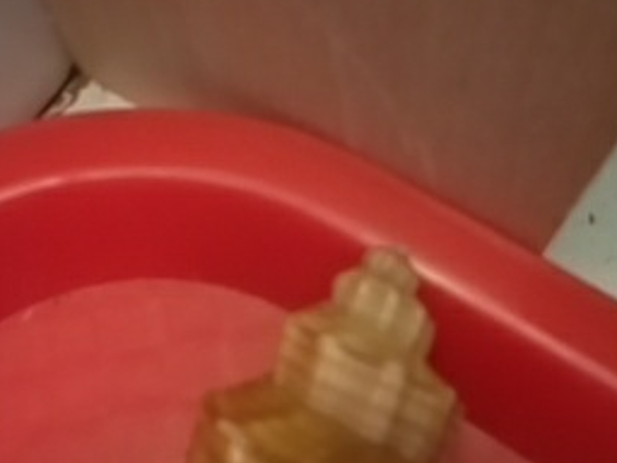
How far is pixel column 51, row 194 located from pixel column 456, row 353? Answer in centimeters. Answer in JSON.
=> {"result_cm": 5.3}
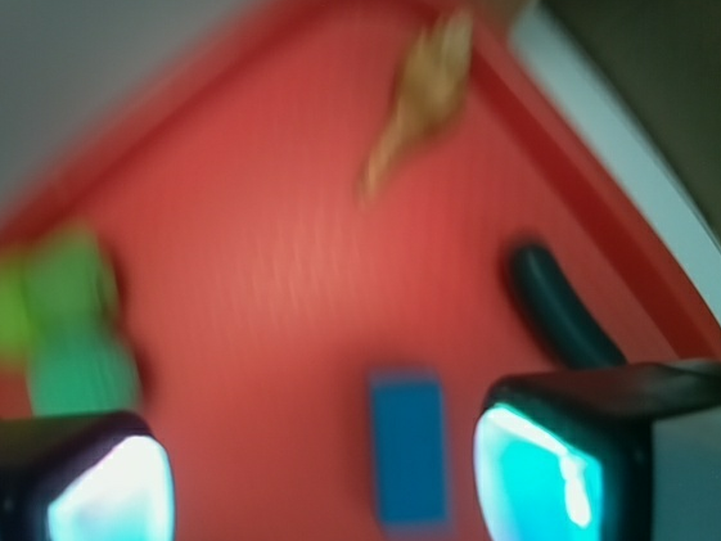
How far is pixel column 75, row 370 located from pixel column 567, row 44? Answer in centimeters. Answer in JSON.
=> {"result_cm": 26.8}
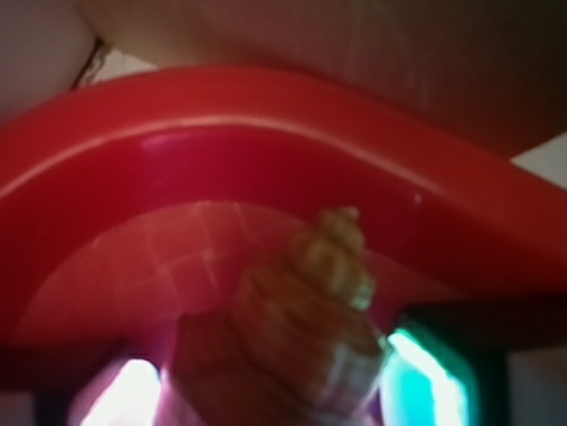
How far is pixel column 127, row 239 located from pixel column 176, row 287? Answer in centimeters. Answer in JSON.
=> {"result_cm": 1.2}
